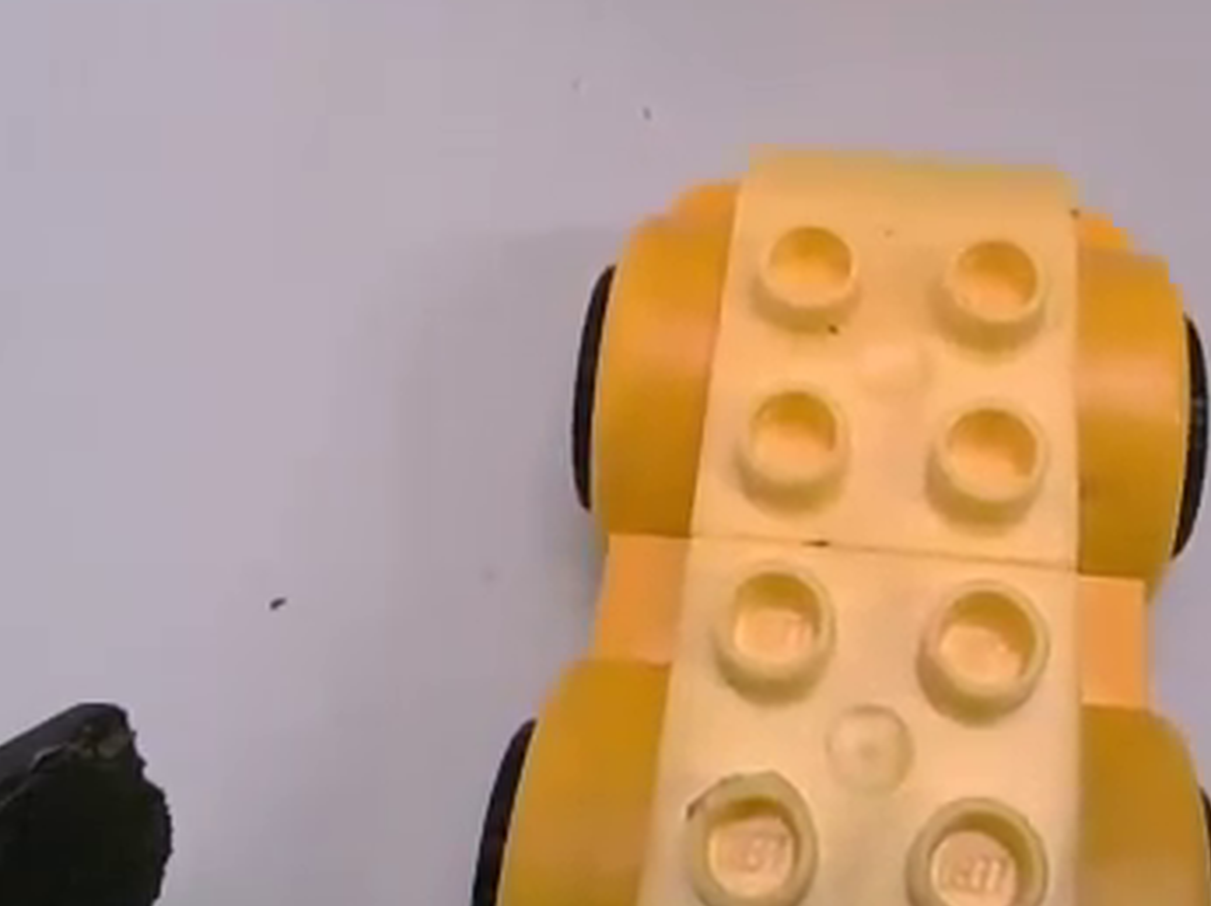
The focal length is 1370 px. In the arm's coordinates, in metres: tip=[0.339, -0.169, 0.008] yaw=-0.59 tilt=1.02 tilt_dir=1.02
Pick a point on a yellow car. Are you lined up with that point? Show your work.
Yellow car: pixel (866, 655)
Where the gripper would land, going straight down: (818, 809)
Error right in the image ≈ 0.004 m
Error up in the image ≈ 0.011 m
Image right, in the arm's axes = (cos(yaw), sin(yaw)) = (cos(-0.59), sin(-0.59)) = (0.831, -0.556)
Image up, in the arm's axes = (-sin(yaw), cos(yaw)) = (0.556, 0.831)
Move = error right × image right + error up × image up = 0.004 × (0.831, -0.556) + 0.011 × (0.556, 0.831) = (0.009, 0.007) m
New position = tip + move = (0.339, -0.169) + (0.009, 0.007) = (0.348, -0.162) m
Distance to move = √(0.009² + 0.007²) = 0.011 m
Lined up (within 0.02 m)? 0.011 < 0.02, so yes
